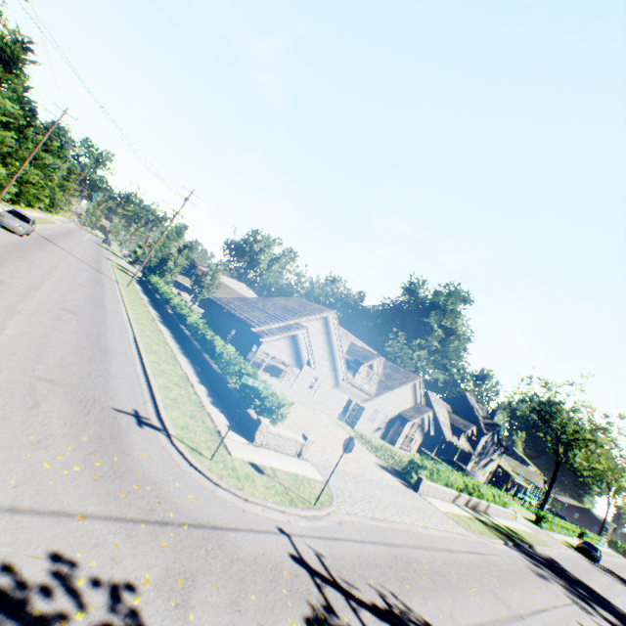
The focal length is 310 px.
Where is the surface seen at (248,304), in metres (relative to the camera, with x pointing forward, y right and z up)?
(26.98, -5.52, 0.72)

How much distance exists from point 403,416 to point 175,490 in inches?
1168

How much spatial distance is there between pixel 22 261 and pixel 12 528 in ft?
63.3

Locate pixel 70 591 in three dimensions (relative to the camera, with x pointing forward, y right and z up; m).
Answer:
(3.88, -3.00, -3.45)

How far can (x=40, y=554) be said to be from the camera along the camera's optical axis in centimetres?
408

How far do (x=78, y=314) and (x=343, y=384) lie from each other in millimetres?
20105

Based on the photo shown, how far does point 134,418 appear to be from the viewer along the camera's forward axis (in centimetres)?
867

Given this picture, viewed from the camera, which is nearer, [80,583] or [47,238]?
[80,583]

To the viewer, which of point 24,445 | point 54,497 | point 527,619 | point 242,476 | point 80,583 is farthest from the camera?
point 527,619

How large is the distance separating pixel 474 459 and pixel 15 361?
54425mm

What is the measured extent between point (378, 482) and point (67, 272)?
24505mm

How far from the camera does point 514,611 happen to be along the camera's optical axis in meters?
10.9

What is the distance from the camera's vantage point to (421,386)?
34.0 metres

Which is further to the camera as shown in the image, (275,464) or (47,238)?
(47,238)

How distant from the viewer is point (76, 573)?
4105 millimetres

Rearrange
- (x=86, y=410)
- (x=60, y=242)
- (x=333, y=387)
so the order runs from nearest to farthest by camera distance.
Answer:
(x=86, y=410) → (x=333, y=387) → (x=60, y=242)

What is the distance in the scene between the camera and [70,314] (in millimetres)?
13883

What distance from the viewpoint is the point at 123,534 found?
5.04 m

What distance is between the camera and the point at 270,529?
7355 mm

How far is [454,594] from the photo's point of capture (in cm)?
952

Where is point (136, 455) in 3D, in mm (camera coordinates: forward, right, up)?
(7133, -4023, -3243)

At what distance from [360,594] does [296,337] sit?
16267 millimetres

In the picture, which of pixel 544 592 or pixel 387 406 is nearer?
pixel 544 592
